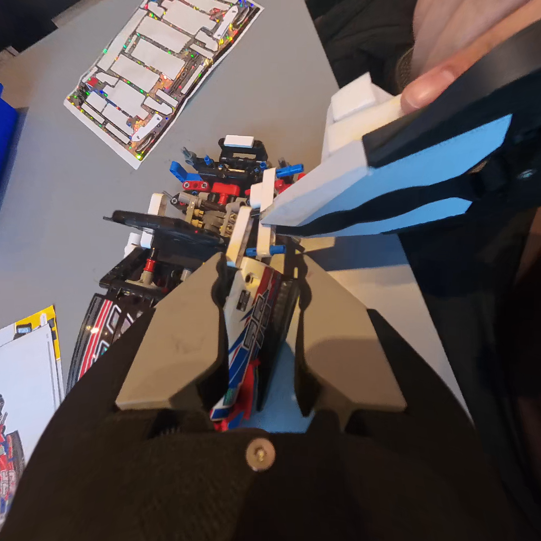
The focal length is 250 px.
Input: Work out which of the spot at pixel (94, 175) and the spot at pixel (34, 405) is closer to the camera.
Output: The spot at pixel (34, 405).
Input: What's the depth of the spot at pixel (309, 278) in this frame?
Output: About 11.0cm.
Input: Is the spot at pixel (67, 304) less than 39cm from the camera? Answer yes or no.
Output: Yes.
